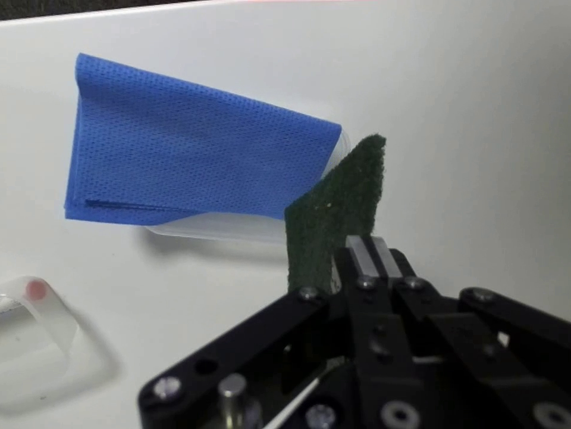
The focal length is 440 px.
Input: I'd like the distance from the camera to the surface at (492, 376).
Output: 8.7 cm, roughly.
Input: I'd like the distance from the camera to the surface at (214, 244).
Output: 43.8 cm, roughly.
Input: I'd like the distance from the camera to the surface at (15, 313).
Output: 46.1 cm, roughly.
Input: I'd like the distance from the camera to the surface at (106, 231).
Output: 42.7 cm, roughly.
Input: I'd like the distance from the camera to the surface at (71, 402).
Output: 51.5 cm, roughly.
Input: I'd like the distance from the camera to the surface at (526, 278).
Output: 48.9 cm, roughly.
